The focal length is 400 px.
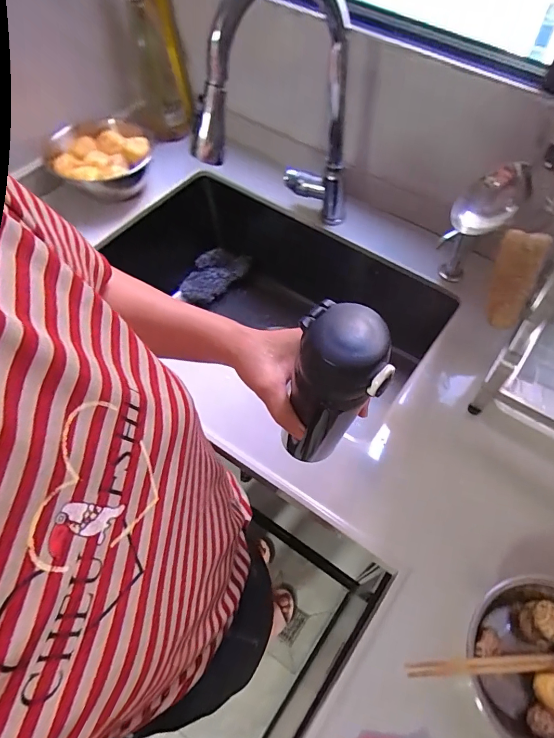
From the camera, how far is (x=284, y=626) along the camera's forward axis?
1.088 metres

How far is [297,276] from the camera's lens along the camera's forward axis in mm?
954

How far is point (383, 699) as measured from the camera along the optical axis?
40.0 cm

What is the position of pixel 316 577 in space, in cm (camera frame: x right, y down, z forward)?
(11.9, 64.0, 113.1)

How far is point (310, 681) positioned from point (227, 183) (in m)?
1.226

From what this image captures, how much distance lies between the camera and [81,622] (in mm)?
213

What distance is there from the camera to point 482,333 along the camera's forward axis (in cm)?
62.0

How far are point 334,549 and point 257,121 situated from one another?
1.071m

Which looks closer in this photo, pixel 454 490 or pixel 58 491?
pixel 58 491

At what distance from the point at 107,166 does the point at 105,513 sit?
2.573ft

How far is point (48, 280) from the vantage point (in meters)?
0.246

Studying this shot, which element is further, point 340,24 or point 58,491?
point 340,24

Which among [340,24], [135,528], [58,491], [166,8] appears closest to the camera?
[58,491]

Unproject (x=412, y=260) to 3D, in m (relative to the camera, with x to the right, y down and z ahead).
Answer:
(0.259, -0.201, 0.757)

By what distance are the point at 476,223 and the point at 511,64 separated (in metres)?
0.313

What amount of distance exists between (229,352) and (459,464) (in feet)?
1.300

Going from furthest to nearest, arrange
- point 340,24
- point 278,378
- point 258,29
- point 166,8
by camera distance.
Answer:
point 166,8 > point 258,29 > point 340,24 > point 278,378

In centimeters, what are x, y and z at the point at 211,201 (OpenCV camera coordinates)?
(-13.7, -36.0, 95.8)

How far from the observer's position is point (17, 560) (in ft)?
0.638

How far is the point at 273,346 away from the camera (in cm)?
34.6

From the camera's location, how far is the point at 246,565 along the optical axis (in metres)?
0.441

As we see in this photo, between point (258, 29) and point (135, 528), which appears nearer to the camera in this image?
point (135, 528)

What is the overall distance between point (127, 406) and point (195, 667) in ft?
0.936
